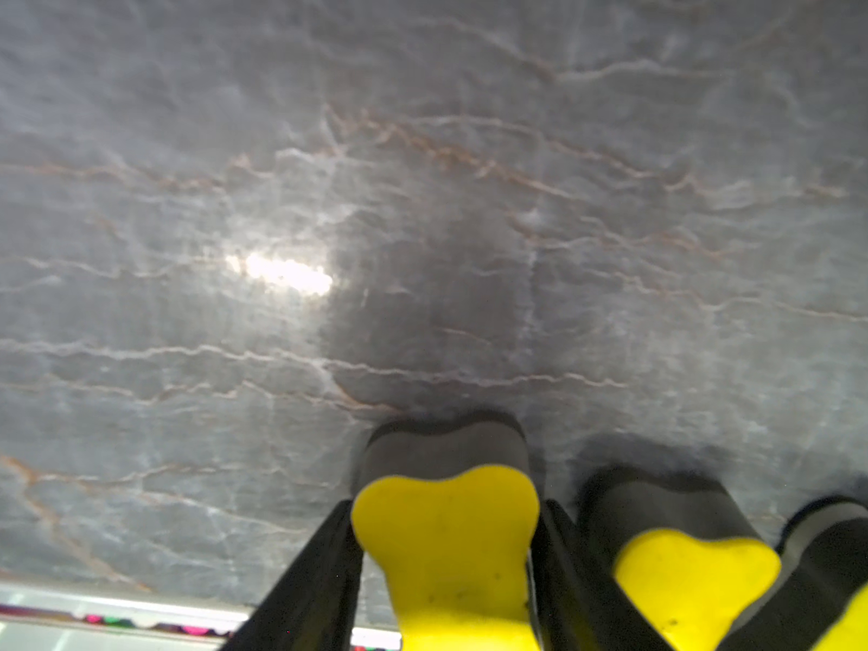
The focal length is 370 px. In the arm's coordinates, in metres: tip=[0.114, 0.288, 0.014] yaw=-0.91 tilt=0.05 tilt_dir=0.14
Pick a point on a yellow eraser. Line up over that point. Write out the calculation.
Yellow eraser: pixel (450, 569)
Spot straight below the gripper: (445, 525)
Offset right in the image: about 0.001 m
Offset up in the image: about 0.007 m (as if seen from straight overhead; perspective puts the point's pixel below the landing spot)
Image right, in the arm's axes = (cos(yaw), sin(yaw)) = (cos(-0.91), sin(-0.91)) = (0.614, -0.790)
Image up, in the arm's axes = (-sin(yaw), cos(yaw)) = (0.790, 0.614)
Move = offset right * image right + offset up * image up = 0.001 * (0.614, -0.790) + 0.007 * (0.790, 0.614) = (0.006, 0.004) m
New position = tip + move = (0.114, 0.288) + (0.006, 0.004) = (0.120, 0.292) m
Distance to move = sqrt(0.006^2 + 0.004^2) = 0.007 m
Lined up already (within 0.02 m)? 0.007 < 0.02, so yes
